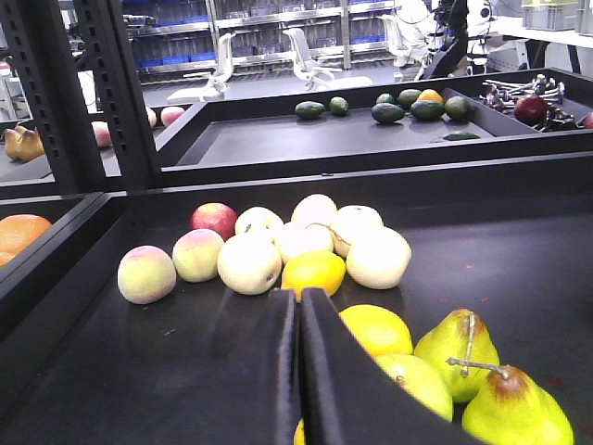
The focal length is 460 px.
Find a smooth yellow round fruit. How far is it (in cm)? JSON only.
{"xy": [313, 268], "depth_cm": 57.6}
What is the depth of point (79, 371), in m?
0.525
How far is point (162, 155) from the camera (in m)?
1.125
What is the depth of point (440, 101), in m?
1.376
